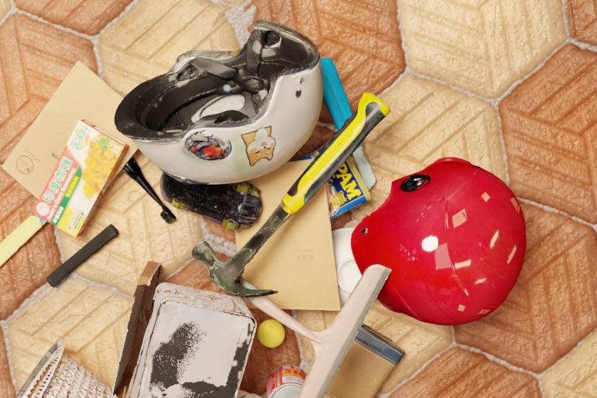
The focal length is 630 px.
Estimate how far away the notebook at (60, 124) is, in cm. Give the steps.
Edge pixels: (114, 90), (36, 197)
Physical span ≈ 19.4 cm
Span in pixels = √((114 − 36)² + (197 − 90)²) = 132 px
Distance from the camera = focal length × physical span / span in pixels = 630 × 19.4 / 132 = 92.6 cm
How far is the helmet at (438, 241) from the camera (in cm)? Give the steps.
Edge pixels: (351, 241), (527, 241)
Physical span ≈ 22.8 cm
Span in pixels = 527 − 351 = 176 px
Distance from the camera = focal length × physical span / span in pixels = 630 × 22.8 / 176 = 81.6 cm
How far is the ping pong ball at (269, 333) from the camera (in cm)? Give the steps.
Edge pixels: (271, 319), (271, 348)
Physical span ≈ 4.2 cm
Span in pixels = 348 − 319 = 29 px
Distance from the camera = focal length × physical span / span in pixels = 630 × 4.2 / 29 = 91.2 cm
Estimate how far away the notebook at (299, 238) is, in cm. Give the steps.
Edge pixels: (288, 162), (304, 309)
Physical span ≈ 21.0 cm
Span in pixels = √((304 − 288)² + (309 − 162)²) = 148 px
Distance from the camera = focal length × physical span / span in pixels = 630 × 21.0 / 148 = 89.4 cm
